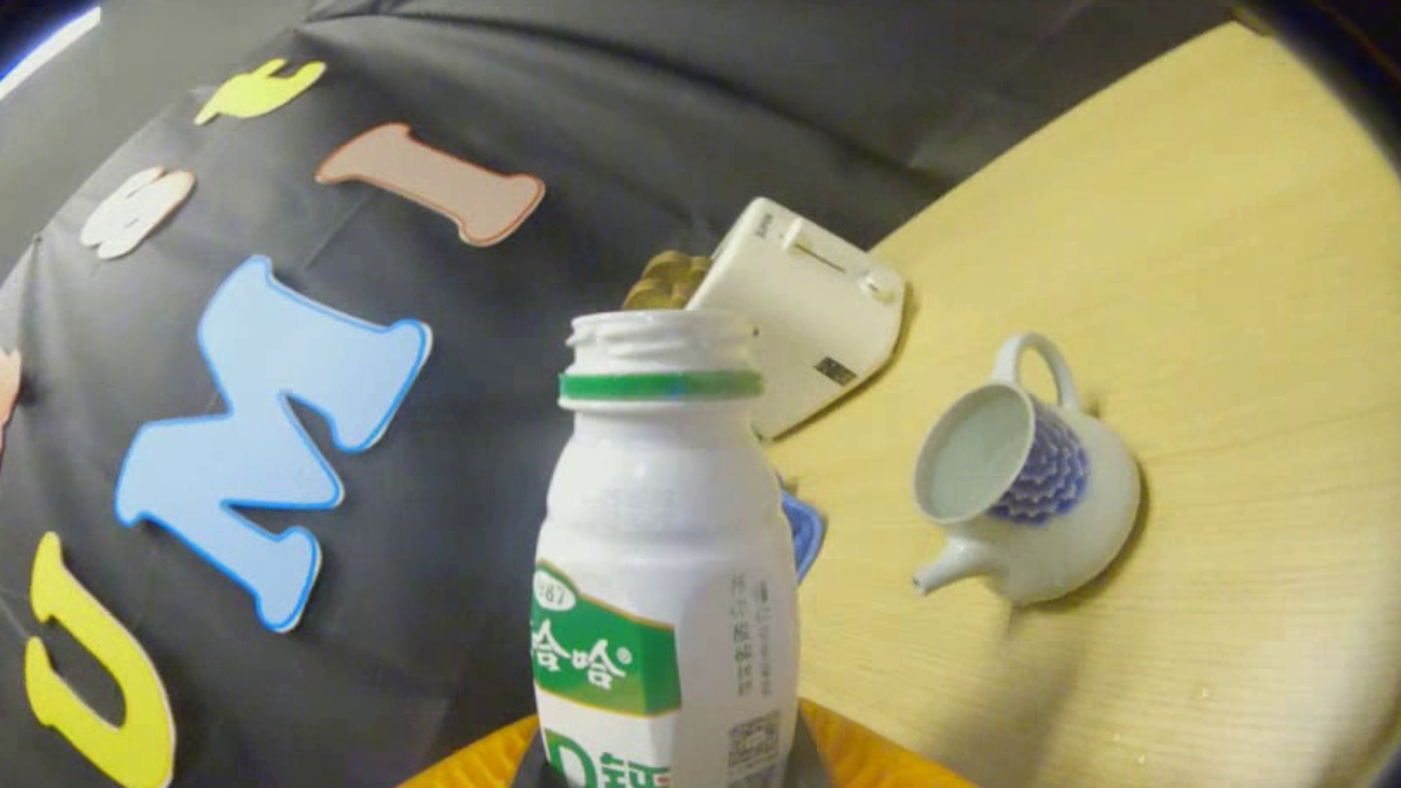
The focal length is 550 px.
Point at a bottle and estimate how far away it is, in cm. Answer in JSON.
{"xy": [662, 588], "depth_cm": 8.5}
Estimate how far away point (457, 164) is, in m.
0.556
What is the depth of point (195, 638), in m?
0.425
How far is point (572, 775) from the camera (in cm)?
9.7
